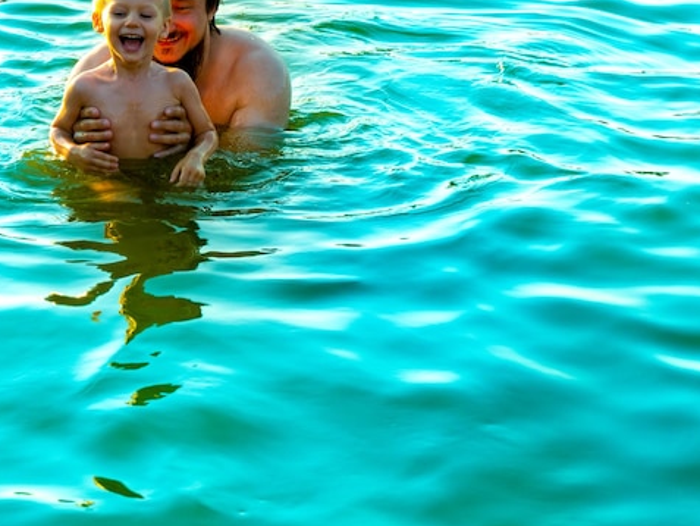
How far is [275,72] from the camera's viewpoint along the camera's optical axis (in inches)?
318

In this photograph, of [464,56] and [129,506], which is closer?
[129,506]

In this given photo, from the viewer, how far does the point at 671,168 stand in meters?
7.68

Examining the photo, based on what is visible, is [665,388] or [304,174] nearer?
[665,388]

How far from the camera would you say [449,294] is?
6.07 metres

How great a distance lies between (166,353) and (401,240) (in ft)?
4.95

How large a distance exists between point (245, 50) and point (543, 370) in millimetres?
3419

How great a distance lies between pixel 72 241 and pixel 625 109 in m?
3.55

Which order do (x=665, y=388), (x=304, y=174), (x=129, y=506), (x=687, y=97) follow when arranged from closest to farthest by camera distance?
(x=129, y=506) < (x=665, y=388) < (x=304, y=174) < (x=687, y=97)

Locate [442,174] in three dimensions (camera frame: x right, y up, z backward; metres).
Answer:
(0.46, 0.45, -7.44)

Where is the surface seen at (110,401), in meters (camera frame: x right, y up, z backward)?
(-0.83, -0.48, -5.11)

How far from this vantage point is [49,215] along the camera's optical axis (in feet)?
22.6

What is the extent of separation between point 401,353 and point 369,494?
102cm

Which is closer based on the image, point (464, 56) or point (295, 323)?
point (295, 323)

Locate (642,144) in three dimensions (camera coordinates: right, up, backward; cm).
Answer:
(157, 63, -796)

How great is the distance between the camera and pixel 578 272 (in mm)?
6373

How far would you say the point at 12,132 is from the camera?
7989 mm

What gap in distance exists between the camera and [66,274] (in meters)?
6.23

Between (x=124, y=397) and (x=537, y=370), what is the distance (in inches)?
59.1

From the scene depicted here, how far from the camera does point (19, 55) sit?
379 inches

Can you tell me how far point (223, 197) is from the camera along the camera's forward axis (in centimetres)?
715

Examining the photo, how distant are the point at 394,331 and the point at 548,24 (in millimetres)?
5220

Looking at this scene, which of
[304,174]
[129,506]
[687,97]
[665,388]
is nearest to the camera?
[129,506]
